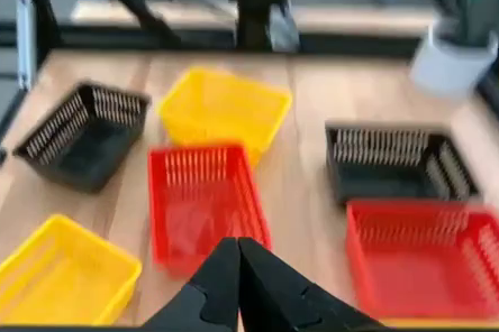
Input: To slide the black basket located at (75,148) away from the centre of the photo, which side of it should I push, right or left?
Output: right
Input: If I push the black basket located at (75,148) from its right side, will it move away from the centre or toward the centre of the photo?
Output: away from the centre
